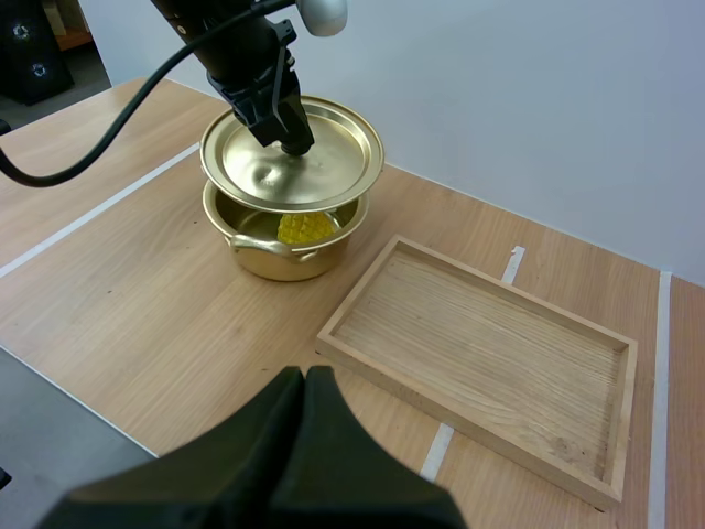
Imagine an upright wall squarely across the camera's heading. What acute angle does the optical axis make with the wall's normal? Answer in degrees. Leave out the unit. 48
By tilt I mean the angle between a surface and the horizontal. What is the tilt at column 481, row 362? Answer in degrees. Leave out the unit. 0
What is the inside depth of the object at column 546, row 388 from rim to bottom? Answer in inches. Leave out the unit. 0.6
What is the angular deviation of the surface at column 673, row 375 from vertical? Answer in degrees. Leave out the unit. 90
